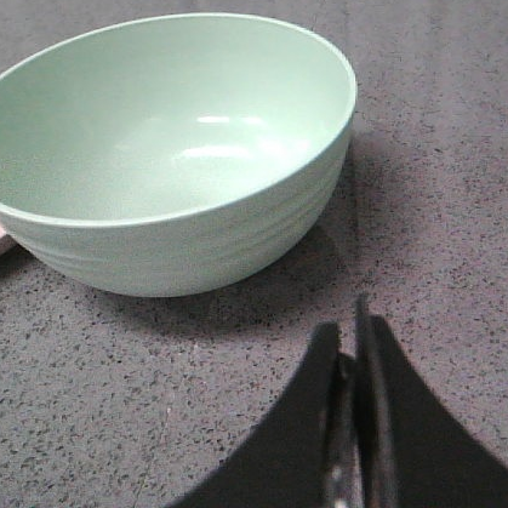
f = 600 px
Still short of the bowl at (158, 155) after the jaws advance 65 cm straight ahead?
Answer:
no
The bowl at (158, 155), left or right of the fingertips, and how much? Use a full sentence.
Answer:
The lateral move that lines the hand up with the bowl at (158, 155) is 12.5 cm to the left.
